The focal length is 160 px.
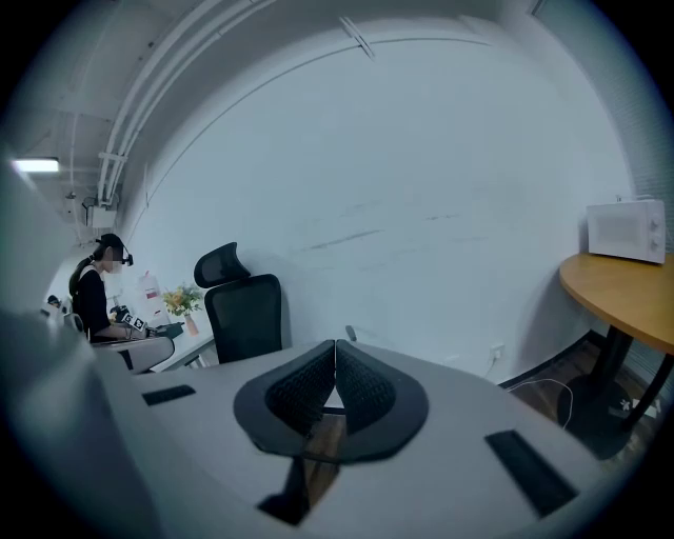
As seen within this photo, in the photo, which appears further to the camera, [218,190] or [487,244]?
[218,190]

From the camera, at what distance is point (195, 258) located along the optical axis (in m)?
0.804

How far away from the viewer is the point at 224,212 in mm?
695

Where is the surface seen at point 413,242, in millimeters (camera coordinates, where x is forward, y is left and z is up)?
(538, -267, 86)

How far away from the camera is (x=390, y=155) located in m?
0.501

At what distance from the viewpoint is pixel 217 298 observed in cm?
65.1

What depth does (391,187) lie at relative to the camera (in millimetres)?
523

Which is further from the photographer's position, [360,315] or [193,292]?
[193,292]

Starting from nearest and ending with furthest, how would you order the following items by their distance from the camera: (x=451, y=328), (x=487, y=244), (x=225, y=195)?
(x=487, y=244) → (x=451, y=328) → (x=225, y=195)

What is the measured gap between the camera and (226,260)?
22.61 inches

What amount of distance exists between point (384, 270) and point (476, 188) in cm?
47.6

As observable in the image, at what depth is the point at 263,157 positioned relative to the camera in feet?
1.981

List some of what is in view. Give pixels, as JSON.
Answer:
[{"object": "person", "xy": [93, 300]}]

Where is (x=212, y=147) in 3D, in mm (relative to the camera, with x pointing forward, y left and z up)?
(659, 757, 707)

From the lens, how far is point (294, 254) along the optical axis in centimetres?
64.4

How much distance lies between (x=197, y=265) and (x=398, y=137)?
1002 millimetres

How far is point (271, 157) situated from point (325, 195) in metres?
0.333

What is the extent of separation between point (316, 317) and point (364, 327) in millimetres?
213
